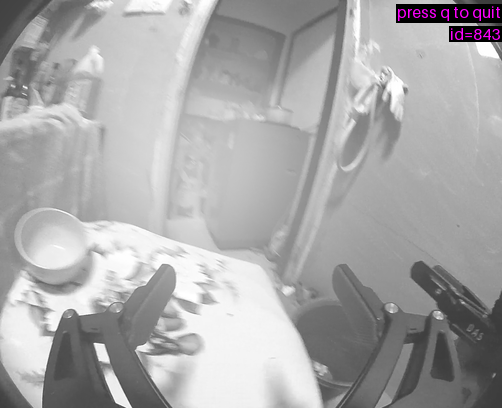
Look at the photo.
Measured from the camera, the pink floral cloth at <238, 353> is 0.198 metres away.
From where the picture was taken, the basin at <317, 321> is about 0.437 metres away.
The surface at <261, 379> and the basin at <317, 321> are 0.335 metres apart.
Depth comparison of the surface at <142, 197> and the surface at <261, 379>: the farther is the surface at <142, 197>.
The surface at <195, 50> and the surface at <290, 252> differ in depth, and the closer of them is the surface at <195, 50>.
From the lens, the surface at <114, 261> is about 0.262 metres away.
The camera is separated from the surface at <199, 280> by 0.294 metres.
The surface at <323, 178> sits 0.872 metres from the camera.
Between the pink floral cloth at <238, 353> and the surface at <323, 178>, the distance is 0.826 metres.
